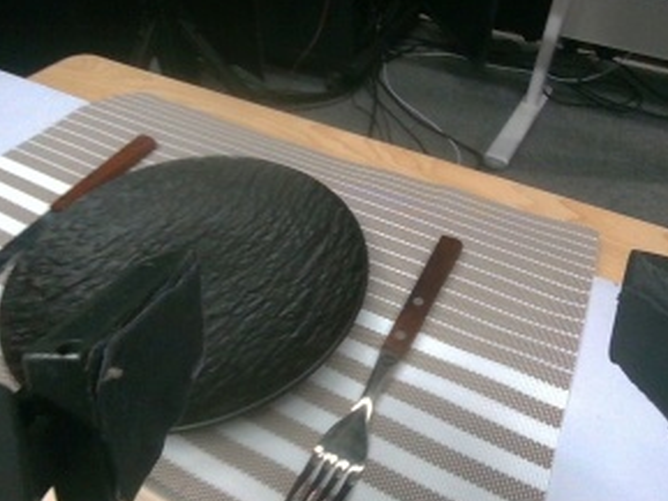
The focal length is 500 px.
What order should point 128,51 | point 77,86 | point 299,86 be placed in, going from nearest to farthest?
point 77,86 < point 128,51 < point 299,86

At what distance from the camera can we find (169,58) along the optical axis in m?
1.486

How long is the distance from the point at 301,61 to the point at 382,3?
1.191 ft

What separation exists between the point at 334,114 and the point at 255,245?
1372 millimetres

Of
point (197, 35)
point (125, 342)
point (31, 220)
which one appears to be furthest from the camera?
point (197, 35)

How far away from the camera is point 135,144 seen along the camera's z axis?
40.9cm

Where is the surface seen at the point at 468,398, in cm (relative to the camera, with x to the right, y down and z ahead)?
(7.1, 7.8, 26.1)

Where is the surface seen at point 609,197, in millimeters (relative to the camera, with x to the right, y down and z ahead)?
(748, -144, 1326)

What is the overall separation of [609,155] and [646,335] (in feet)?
5.244

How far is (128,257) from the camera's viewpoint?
326 mm

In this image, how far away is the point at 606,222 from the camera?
1.245ft

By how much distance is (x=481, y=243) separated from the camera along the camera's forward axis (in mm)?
340

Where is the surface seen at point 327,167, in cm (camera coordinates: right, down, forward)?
(-0.5, -6.9, 41.7)

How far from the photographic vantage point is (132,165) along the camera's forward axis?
40.2 centimetres

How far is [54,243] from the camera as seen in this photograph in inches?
12.61

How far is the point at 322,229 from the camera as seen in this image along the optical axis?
326 mm

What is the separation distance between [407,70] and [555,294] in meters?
1.668

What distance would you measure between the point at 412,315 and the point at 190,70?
1491mm

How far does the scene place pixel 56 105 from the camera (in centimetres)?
47.3

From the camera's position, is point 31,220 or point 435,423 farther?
point 31,220

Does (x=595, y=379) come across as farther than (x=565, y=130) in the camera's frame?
No

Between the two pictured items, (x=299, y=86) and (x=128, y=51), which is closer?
(x=128, y=51)

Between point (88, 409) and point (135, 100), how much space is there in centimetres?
48.4
